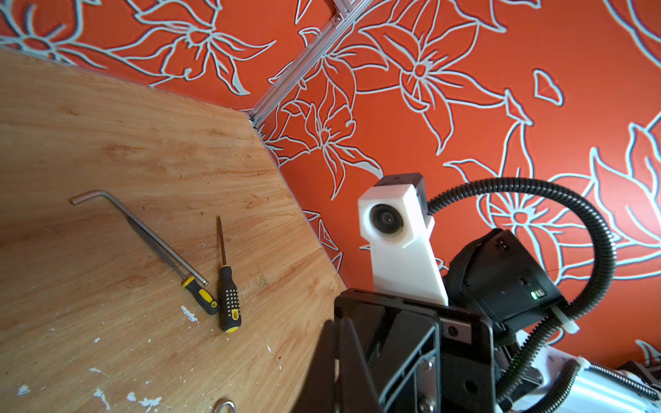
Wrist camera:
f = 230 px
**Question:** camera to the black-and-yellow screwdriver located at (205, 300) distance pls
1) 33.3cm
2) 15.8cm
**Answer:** 1)

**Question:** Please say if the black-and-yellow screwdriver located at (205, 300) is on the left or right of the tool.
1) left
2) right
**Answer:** 1)

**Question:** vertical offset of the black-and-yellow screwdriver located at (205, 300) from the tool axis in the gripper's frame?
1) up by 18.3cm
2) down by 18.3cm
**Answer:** 2)

